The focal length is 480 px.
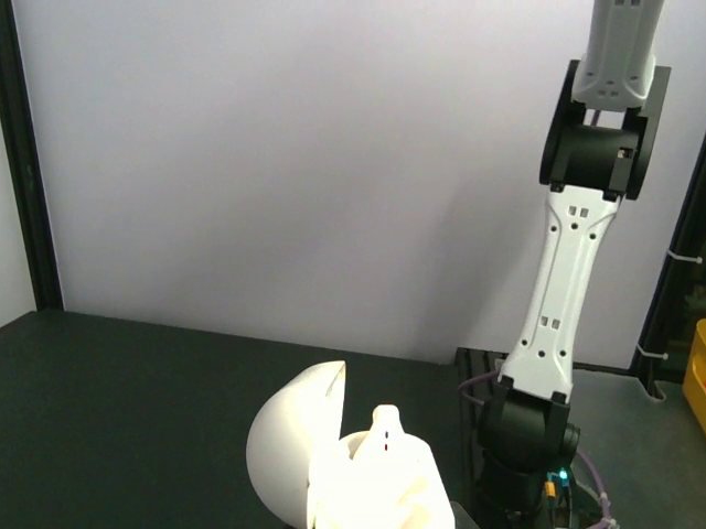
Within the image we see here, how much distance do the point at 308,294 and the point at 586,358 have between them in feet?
1.539

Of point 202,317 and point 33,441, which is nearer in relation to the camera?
point 33,441

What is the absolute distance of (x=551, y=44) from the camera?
2.024 ft

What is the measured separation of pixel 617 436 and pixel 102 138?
0.864 metres

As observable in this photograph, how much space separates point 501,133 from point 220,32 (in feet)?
1.380

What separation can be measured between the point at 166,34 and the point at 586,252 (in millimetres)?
637

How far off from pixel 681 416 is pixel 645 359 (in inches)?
3.94

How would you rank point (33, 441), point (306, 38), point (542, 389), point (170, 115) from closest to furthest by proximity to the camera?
point (542, 389)
point (33, 441)
point (306, 38)
point (170, 115)

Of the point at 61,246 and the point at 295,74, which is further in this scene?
the point at 61,246

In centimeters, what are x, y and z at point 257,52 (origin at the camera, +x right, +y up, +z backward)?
(-13.4, 30.0, -68.6)

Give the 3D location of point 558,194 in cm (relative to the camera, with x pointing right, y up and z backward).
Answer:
(18.8, 6.4, -42.8)

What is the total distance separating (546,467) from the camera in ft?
1.376

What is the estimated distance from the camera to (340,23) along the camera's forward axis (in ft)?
2.147

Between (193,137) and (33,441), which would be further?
(193,137)

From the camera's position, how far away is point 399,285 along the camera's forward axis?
2.519ft

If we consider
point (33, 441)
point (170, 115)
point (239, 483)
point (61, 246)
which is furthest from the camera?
point (61, 246)

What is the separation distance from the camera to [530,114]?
651 millimetres

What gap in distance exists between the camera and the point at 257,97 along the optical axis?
27.88 inches

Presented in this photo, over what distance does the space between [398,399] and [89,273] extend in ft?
1.895

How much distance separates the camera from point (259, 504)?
0.484 metres

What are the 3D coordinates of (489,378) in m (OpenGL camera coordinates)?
(0.192, -0.160, -0.662)

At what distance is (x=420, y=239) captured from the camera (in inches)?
29.07

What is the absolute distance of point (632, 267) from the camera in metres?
0.697
